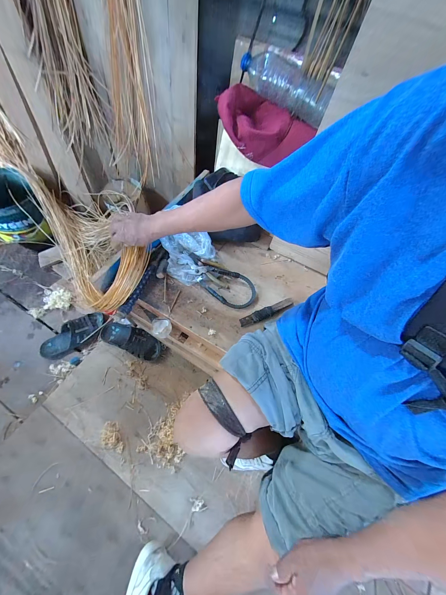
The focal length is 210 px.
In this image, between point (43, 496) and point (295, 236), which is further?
point (43, 496)

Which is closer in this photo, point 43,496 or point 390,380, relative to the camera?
point 390,380

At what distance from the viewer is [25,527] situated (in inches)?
22.71

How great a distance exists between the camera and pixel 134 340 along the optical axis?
762 millimetres

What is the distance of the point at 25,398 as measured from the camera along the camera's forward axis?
74.3cm

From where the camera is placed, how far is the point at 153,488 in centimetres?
62.5

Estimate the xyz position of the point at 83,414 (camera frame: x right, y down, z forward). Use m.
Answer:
(-0.465, 0.390, 0.709)

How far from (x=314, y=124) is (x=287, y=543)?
2.972 feet

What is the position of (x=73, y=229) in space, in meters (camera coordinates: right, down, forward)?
(-0.712, -0.324, 1.014)

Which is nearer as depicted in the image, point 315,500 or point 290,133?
point 315,500

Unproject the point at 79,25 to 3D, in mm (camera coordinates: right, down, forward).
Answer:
(-424, -802, 628)

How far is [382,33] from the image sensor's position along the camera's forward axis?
0.373m

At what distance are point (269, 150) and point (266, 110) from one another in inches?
3.92

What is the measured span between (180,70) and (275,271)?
2.221 feet

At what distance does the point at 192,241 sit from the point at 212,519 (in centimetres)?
78.6

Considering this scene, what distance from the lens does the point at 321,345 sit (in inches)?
13.44

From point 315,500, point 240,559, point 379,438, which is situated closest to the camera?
point 379,438

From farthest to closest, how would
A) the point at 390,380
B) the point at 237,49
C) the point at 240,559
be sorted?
the point at 237,49 → the point at 240,559 → the point at 390,380

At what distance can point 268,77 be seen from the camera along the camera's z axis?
53.6 cm

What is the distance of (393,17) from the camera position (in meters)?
0.359

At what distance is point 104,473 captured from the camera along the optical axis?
0.639 metres

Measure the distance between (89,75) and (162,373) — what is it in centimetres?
100.5

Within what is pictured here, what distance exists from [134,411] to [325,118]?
97.1 centimetres
